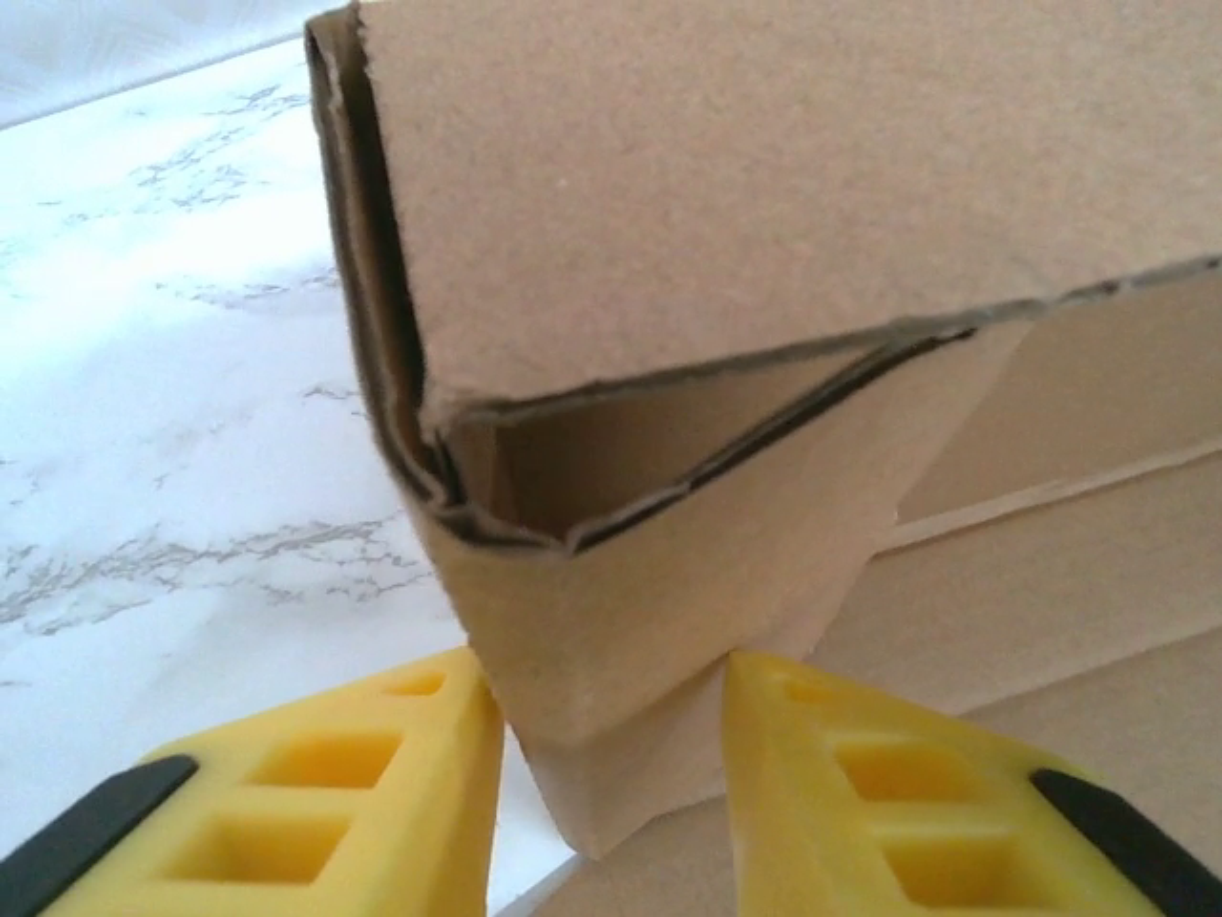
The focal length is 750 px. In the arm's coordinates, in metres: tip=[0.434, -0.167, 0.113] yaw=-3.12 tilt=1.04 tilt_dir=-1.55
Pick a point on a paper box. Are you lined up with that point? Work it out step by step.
Paper box: pixel (764, 232)
Going straight down, the gripper lands at: (615, 688)
Gap right in the picture ≈ 0.010 m
Gap up in the picture ≈ 0.018 m
Picture right, in the arm's axes = (cos(yaw), sin(yaw)) = (cos(-3.12), sin(-3.12)) = (-1.000, -0.022)
Picture up, in the arm's axes = (-sin(yaw), cos(yaw)) = (0.022, -1.000)
Move = gap right · picture right + gap up · picture up = 0.010 · (-1.000, -0.022) + 0.018 · (0.022, -1.000) = (-0.010, -0.018) m
Target = tip + move = (0.434, -0.167) + (-0.010, -0.018) = (0.424, -0.185) m
Distance to move = √((-0.010)² + (-0.018)²) = 0.021 m
Lined up (within 0.02 m)? 0.021 ≥ 0.02, so no
